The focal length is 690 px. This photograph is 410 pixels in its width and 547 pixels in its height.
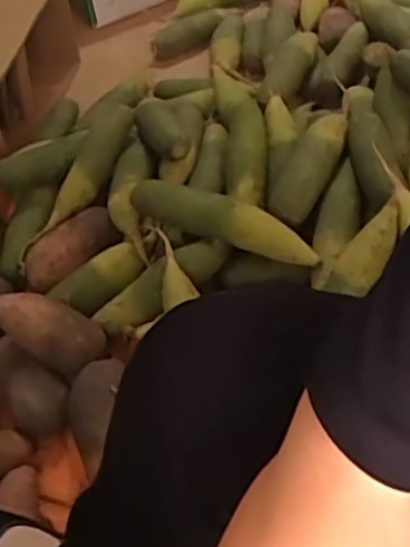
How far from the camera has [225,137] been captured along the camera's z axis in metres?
1.027

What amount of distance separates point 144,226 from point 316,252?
235 millimetres

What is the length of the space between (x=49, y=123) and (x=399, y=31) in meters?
0.601

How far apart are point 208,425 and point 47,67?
1082 mm

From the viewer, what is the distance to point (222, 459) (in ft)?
1.218

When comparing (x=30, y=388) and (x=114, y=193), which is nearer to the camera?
(x=30, y=388)

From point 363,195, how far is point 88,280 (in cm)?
37.9

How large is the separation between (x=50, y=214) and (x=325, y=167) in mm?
387

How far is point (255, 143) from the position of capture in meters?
0.956

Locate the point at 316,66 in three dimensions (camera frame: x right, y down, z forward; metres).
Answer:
(0.188, -0.348, 1.133)

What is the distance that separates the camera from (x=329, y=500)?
0.240 meters

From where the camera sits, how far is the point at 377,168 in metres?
0.911

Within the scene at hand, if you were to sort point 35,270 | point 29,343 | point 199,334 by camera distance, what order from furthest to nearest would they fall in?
point 35,270
point 29,343
point 199,334

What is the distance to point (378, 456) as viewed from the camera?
234mm

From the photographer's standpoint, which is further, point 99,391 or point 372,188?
point 372,188

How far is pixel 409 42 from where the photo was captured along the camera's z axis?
1.064 metres

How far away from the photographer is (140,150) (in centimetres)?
97.8

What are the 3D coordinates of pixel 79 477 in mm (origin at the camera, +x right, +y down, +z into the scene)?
(-137, 223, 786)

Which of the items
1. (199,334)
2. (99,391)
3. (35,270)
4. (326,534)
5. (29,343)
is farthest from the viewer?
(35,270)

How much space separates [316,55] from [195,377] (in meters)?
0.905

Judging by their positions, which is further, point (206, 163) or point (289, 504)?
point (206, 163)

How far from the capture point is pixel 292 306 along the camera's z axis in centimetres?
37.0

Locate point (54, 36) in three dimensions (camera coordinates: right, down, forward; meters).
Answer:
(-0.280, -0.441, 1.264)
